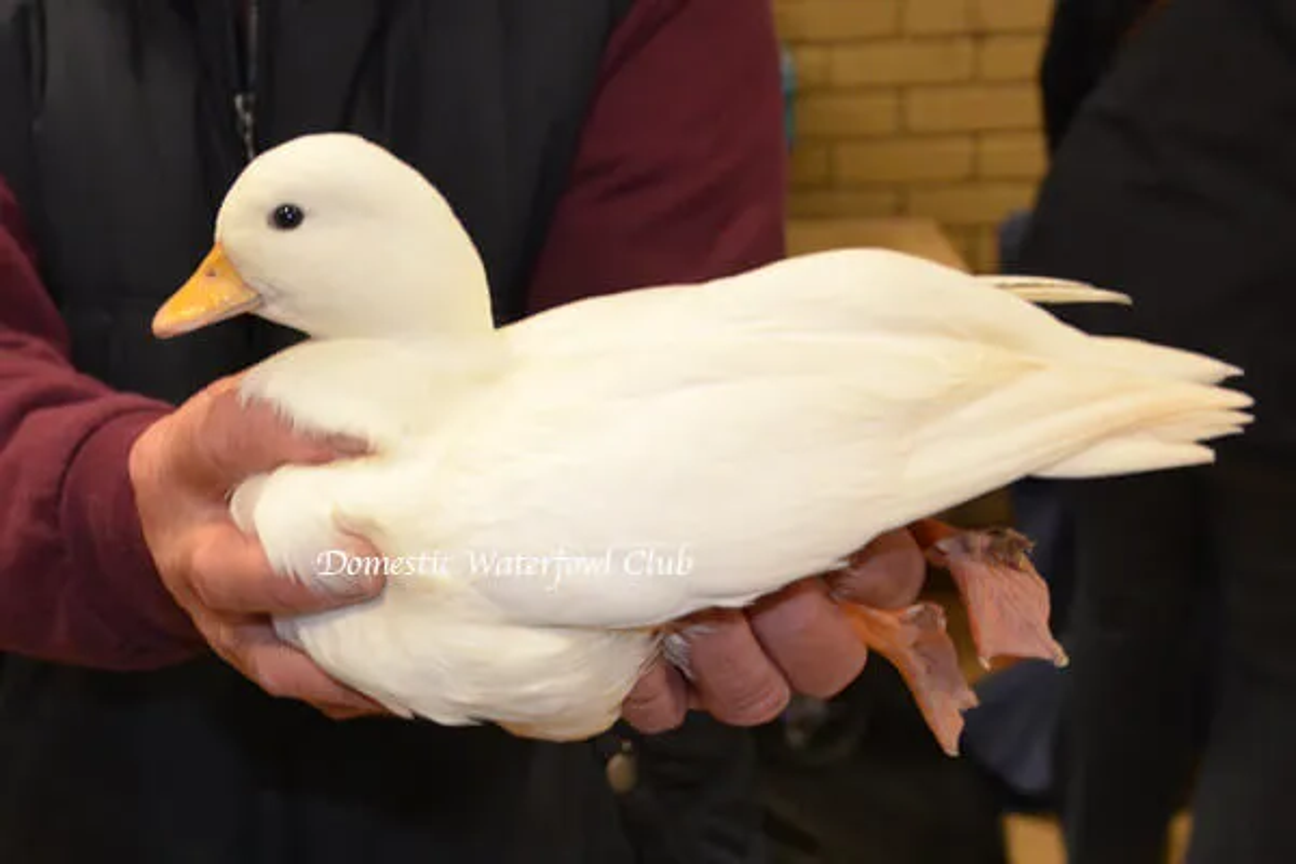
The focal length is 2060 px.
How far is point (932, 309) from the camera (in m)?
0.581
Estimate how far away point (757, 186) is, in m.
0.726
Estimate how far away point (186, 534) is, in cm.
59.2
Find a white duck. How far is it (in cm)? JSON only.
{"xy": [640, 437], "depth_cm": 55.4}
